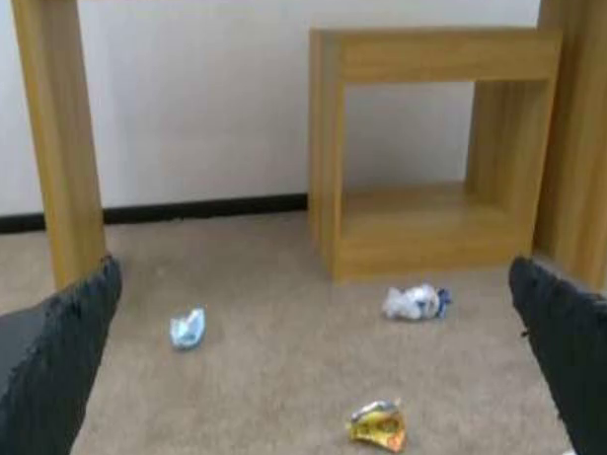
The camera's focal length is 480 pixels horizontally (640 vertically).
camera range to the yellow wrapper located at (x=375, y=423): 31.3 inches.
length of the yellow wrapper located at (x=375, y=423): 3.5 inches.
